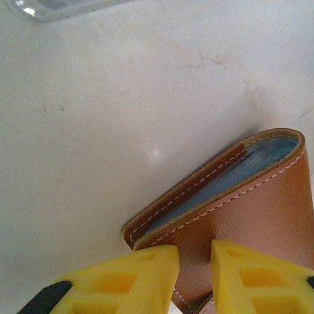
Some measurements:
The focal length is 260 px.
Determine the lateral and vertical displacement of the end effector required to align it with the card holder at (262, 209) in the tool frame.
Slide 2.7 cm right and 1.4 cm up.
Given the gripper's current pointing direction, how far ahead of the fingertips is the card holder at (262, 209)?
Around 0.7 cm forward.
